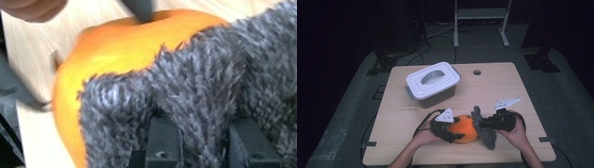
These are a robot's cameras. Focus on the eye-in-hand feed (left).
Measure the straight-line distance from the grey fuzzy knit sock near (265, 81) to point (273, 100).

approx. 0.6 cm

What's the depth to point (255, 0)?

approx. 29.0 cm

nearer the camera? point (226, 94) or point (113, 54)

point (226, 94)

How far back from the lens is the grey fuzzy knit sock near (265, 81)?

approx. 9.1 cm

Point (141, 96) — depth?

approx. 9.0 cm

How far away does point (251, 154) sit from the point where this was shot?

approx. 7.2 cm

